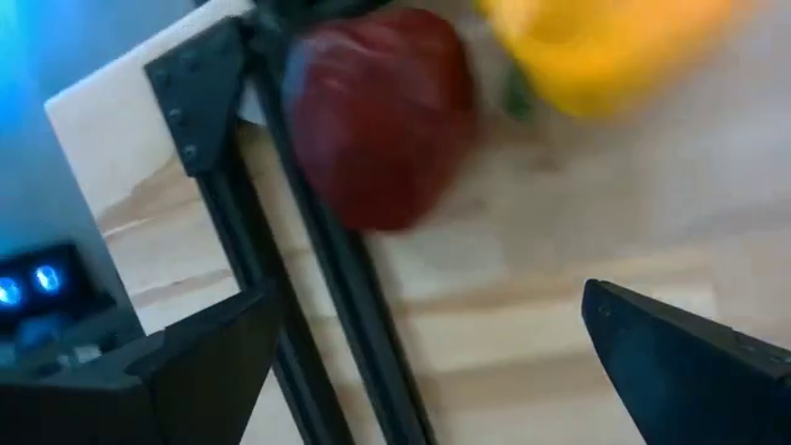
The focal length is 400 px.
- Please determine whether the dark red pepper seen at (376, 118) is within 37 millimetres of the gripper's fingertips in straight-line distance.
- No
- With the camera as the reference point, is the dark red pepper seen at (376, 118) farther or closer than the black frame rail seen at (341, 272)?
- Closer
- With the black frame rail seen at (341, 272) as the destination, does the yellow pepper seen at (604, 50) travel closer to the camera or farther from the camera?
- Farther
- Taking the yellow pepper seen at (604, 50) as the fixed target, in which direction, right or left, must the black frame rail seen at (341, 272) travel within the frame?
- Right
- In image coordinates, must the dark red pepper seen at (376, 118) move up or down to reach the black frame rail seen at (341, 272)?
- Down
